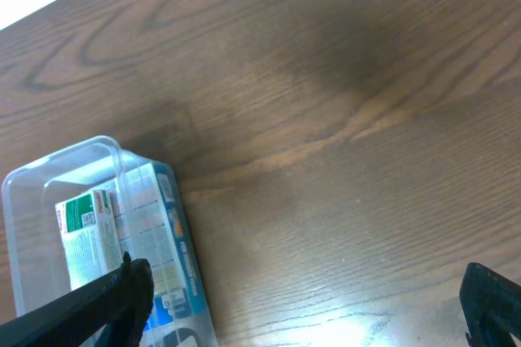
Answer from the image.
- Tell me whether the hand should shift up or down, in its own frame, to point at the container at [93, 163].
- Down
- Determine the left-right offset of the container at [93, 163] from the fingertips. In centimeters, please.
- Left 22 centimeters
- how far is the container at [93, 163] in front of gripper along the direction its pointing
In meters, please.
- 0.22 meters
